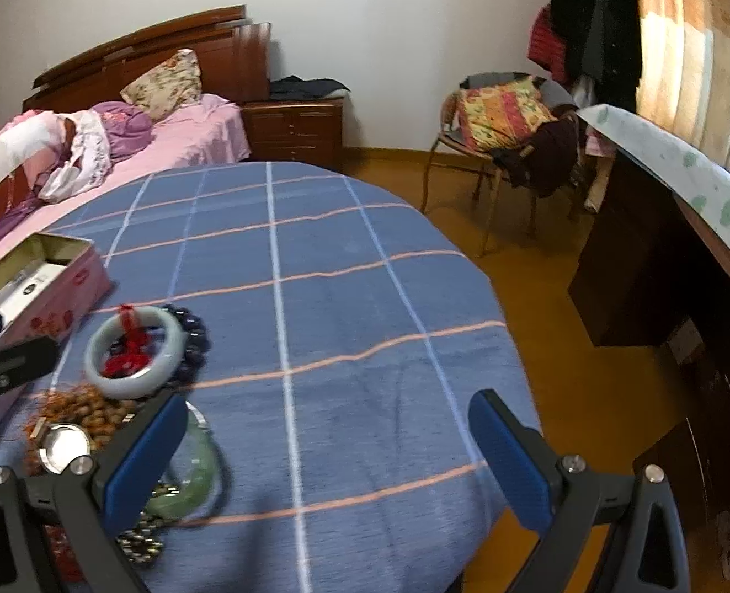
Q1. Check: the blue checked tablecloth @ <335, 277> nearer than 130 mm to camera?
A1. no

Q2. Work out how far the blue checked tablecloth @ <335, 277> is from the open pink rectangular tin @ <59, 300>. Tell me briefly.
A2. Around 236 mm.

Q3. How much more depth does the spot at pixel <454, 261> have than the spot at pixel <326, 311>? Tell me briefly.
A3. The spot at pixel <454, 261> sits 46 mm further back.

Q4. Is the open pink rectangular tin @ <59, 300> nearer the camera than the spot at pixel <357, 33>, or is it the reverse? Tell me briefly.
A4. Going with the open pink rectangular tin @ <59, 300>.

Q5. What's the depth of the spot at pixel <597, 416> in this frame? Tell me briefly.
A5. Roughly 836 mm from the viewpoint.

Q6. I'm trying to figure out if the spot at pixel <267, 573> or the spot at pixel <377, 26> is closer to the camera. Which? Tell me briefly.
A6. It looks like the spot at pixel <267, 573> is nearer.

Q7. What's the distance to the spot at pixel <293, 50> from the camera position? Tell me briefly.
A7. Around 1601 mm.

